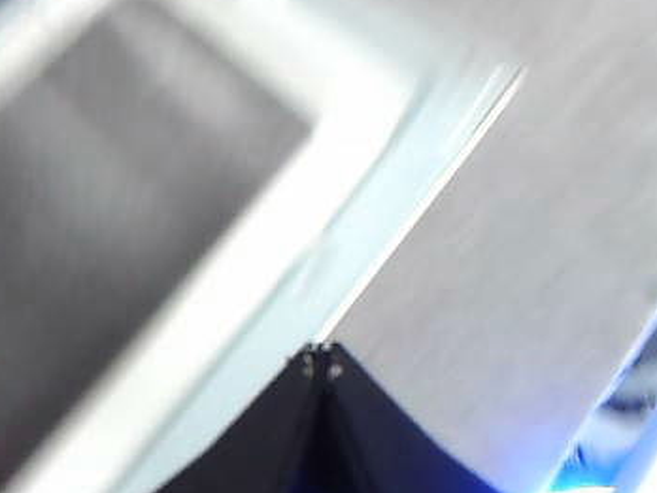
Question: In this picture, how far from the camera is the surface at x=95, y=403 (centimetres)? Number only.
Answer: 30.1

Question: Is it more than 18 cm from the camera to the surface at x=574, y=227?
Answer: yes

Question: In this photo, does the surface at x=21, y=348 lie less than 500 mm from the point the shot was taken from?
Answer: yes

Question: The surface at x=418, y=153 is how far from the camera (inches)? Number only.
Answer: 14.0

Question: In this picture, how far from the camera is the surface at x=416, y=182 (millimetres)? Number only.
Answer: 353

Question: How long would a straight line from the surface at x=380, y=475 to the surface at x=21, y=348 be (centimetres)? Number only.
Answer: 23.7

